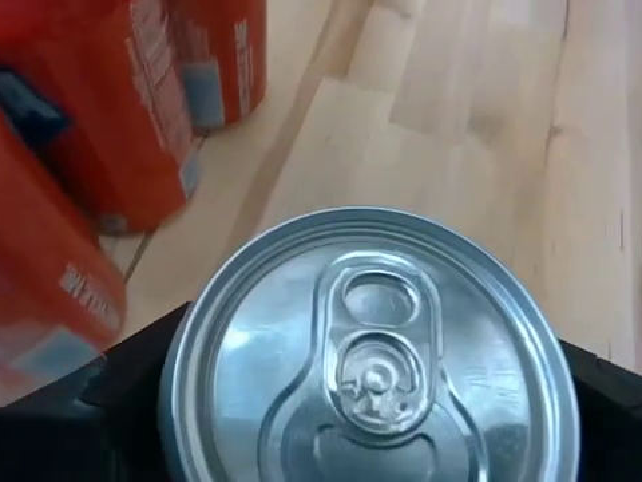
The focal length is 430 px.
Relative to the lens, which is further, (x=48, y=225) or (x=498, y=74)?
(x=498, y=74)

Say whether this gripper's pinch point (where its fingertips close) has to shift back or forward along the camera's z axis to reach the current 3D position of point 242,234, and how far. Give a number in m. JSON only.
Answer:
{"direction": "forward", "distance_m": 0.092}

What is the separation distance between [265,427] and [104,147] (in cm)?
11.4

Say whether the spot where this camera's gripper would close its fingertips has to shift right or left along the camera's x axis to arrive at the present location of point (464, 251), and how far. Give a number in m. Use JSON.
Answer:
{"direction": "right", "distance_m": 0.020}

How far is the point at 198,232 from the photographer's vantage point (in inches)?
7.86

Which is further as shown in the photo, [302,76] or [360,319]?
[302,76]

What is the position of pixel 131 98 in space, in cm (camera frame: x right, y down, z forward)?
(-5.8, -4.4, 12.9)

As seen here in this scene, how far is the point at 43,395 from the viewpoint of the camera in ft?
0.191

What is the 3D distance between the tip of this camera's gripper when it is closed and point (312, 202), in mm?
112

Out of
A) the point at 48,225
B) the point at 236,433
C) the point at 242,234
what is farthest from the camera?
the point at 242,234

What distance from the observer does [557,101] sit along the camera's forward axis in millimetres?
267

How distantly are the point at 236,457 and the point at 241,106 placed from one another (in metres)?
0.182

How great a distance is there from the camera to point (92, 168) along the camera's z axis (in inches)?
5.66

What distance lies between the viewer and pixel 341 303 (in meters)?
0.070

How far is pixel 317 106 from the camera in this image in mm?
244

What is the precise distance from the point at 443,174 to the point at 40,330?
0.633ft

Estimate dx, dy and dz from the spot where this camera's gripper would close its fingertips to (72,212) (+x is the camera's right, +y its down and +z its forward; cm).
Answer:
(-8.1, -2.9, 2.0)

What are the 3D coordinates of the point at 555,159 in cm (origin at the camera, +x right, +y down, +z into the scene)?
(12.9, -4.5, 24.6)

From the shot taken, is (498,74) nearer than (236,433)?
No

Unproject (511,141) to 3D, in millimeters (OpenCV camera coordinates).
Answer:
(106, -56, 248)

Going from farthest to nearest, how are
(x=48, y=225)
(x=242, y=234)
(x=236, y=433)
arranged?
(x=242, y=234)
(x=48, y=225)
(x=236, y=433)

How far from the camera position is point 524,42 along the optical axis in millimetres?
289

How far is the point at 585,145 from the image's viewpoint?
0.253m

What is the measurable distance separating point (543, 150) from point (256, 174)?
0.161 metres

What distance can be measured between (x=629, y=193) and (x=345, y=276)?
0.773 ft

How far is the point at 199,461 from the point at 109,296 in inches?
4.41

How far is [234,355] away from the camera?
67 mm
